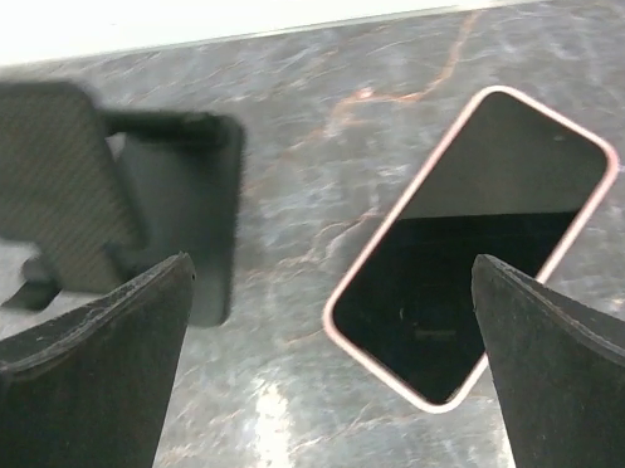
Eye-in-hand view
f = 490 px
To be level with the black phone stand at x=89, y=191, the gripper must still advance 0.032 m.
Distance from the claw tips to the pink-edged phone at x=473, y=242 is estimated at 0.108 m.
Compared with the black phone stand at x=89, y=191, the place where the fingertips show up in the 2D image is lower.
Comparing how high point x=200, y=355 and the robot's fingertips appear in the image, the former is lower.
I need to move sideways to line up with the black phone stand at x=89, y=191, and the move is 0.084 m left.
